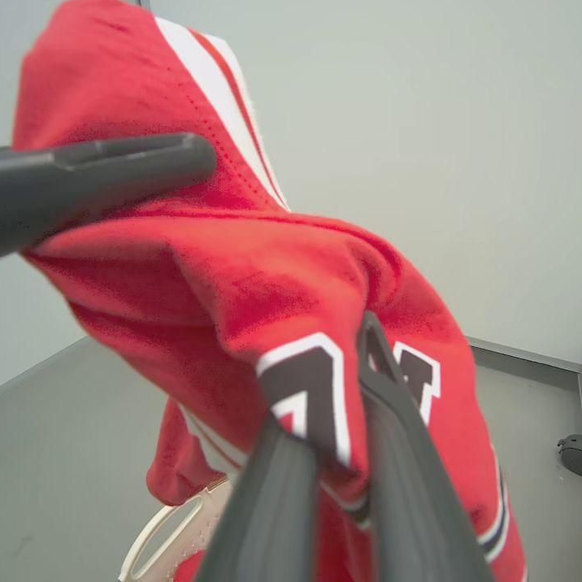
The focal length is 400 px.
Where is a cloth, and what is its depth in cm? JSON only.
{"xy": [222, 286], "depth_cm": 8.3}
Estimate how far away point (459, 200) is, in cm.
70.5
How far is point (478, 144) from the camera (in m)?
0.65
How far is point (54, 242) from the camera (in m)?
0.09
